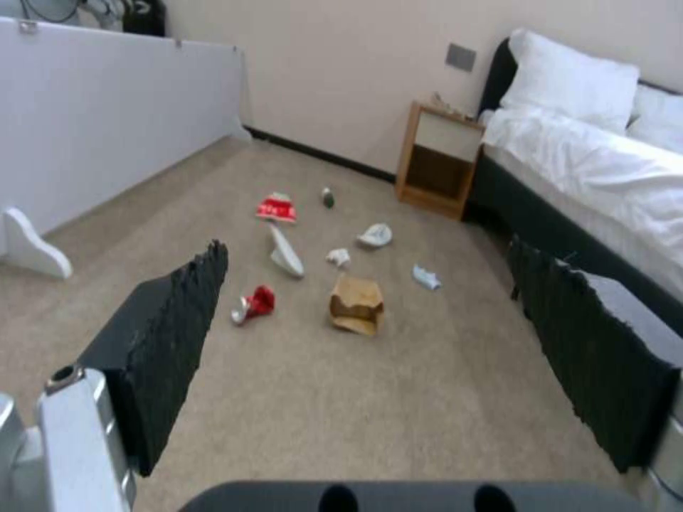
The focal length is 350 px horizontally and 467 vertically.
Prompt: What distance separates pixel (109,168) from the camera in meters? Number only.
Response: 1.1

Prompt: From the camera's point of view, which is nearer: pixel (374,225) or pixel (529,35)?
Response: pixel (374,225)

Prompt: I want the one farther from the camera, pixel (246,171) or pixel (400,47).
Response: pixel (400,47)

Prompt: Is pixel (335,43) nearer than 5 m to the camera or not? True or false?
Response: True

